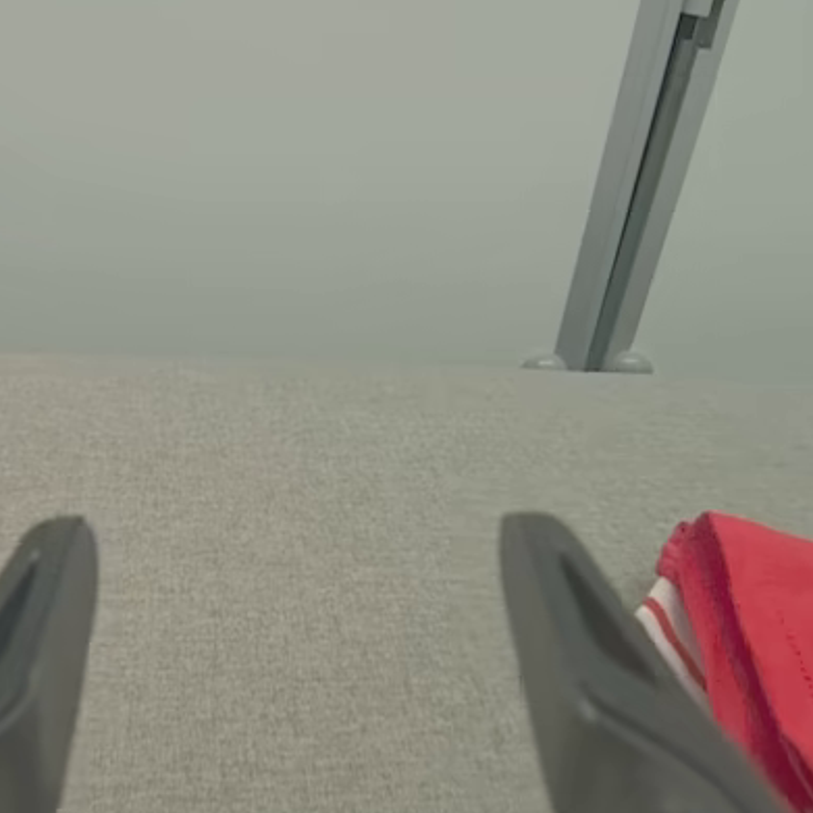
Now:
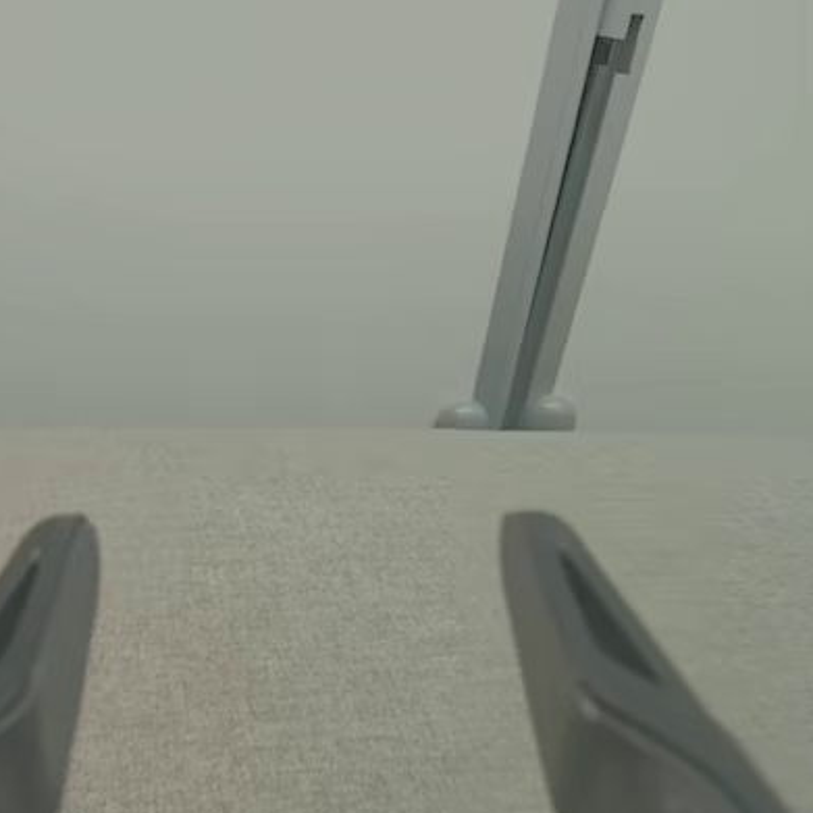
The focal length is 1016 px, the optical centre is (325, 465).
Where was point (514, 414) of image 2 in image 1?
[595, 360]
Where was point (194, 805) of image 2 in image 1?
[314, 618]
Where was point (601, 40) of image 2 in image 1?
[686, 17]
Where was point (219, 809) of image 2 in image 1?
[333, 622]
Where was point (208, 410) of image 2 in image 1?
[311, 355]
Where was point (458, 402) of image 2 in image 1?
[539, 355]
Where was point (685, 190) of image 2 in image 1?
[763, 157]
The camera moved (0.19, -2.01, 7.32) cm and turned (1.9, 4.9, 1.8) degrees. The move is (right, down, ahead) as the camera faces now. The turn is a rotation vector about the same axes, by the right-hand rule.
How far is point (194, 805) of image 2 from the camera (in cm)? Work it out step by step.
Match in image 1: (314, 618)
Lens distortion: small
Without the rotation = (314, 618) rotated by (-1.9, -4.9, -1.8) degrees = (232, 655)
Parallax in y = 655 - 805 = -150 px
Pixels from centre = 655 - 465 = 190 px
Depth = (focal length × move down - pixels from centre × move ahead) / parallax = (1016 × (-2.01) - 190 × 7.32) / (-150) = (-2042.16 - 1390.8) / (-150) = -3432.96 / (-150) = 22.9 cm
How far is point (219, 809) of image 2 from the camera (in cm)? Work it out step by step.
Match in image 1: (333, 622)
Lens distortion: small
Without the rotation = (333, 622) rotated by (-1.9, -4.9, -1.8) degrees = (251, 658)
Parallax in y = 658 - 809 = -151 px
Pixels from centre = 658 - 465 = 193 px
Depth = (focal length × move down - pixels from centre × move ahead) / parallax = (1016 × (-2.01) - 193 × 7.32) / (-151) = (-2042.16 - 1412.76) / (-151) = -3454.92 / (-151) = 22.9 cm
